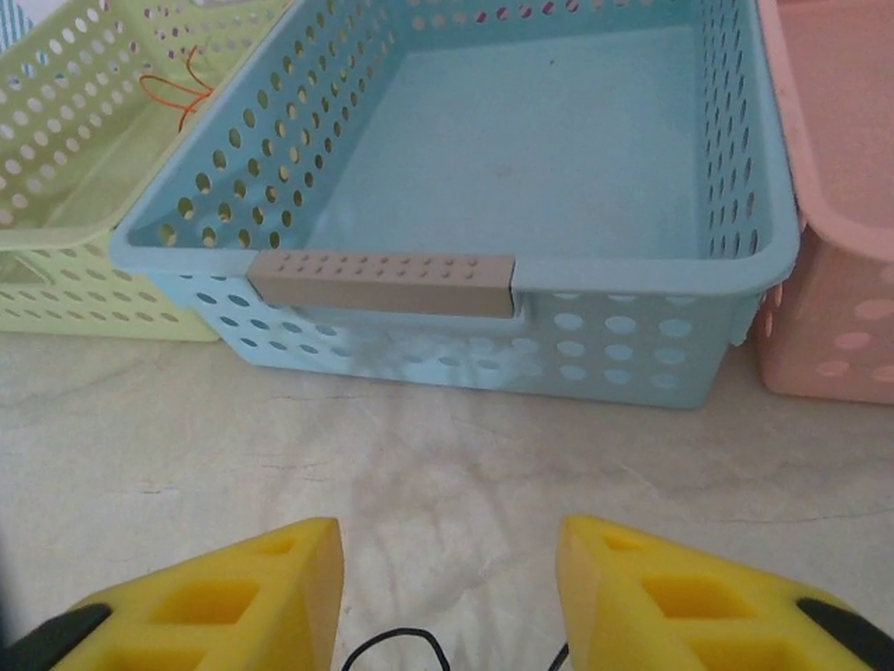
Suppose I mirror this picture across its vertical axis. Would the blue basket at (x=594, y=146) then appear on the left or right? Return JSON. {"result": "left"}
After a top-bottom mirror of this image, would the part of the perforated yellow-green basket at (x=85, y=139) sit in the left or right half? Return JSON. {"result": "left"}
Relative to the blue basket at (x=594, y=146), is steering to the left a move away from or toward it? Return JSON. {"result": "away from"}
